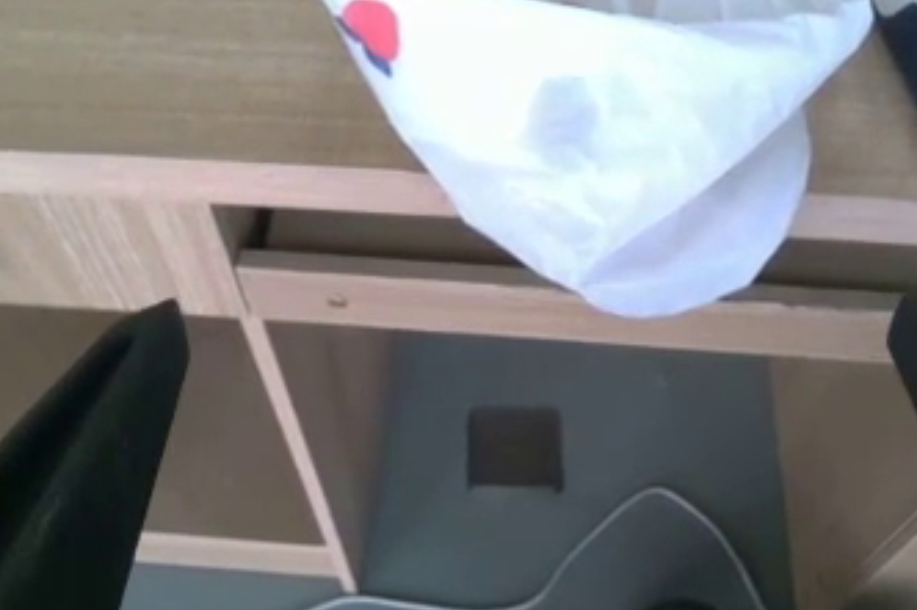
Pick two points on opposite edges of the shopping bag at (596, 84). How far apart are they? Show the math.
True size ≈ 18.7 cm
Opposite edges: (371, 84), (818, 84)
Size in pixels = 818 − 371 = 447 px
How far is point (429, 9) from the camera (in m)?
0.322
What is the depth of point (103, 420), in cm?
10.5
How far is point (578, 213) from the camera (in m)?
0.342
